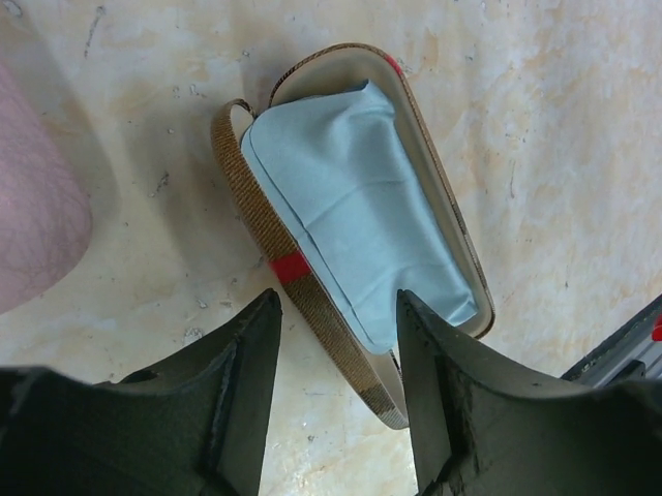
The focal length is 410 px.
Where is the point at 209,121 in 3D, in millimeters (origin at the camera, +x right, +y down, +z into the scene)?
(-52, -52, 165)

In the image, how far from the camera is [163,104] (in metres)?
0.15

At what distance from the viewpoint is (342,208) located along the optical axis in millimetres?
181

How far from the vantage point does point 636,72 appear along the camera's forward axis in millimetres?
375

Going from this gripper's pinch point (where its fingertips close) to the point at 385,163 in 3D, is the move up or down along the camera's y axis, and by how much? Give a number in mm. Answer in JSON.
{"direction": "up", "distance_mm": 55}

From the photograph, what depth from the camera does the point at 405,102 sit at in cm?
15.7

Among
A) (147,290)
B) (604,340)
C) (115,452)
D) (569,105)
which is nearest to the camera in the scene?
(115,452)

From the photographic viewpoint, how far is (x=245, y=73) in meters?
0.17

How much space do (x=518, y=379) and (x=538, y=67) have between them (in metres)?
0.29

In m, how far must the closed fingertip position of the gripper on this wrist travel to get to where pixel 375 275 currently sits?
0.05

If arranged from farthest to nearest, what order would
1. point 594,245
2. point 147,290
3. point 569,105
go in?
1. point 594,245
2. point 569,105
3. point 147,290

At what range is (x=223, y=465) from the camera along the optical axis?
8.0 cm

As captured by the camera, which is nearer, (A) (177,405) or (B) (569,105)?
(A) (177,405)

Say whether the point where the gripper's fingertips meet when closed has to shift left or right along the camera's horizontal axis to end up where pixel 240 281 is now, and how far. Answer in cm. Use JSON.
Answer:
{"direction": "left", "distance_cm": 4.4}

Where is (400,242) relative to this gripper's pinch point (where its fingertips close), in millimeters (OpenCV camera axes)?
(29, -22, 41)

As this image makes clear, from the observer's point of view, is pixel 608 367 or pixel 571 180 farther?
pixel 608 367

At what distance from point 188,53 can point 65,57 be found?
42mm

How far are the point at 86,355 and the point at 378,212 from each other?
0.428 feet

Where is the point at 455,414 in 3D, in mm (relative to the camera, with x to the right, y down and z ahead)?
(23, 31, 76)

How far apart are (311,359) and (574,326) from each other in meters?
0.28

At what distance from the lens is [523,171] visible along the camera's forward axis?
0.29 meters

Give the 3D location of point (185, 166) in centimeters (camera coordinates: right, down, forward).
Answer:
(-6.1, -3.3, 16.2)

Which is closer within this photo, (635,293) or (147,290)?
(147,290)

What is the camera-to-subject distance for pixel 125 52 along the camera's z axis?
0.476 ft

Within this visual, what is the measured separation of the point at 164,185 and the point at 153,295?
0.144 ft

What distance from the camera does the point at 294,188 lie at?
174 mm

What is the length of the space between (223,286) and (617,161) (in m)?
0.38
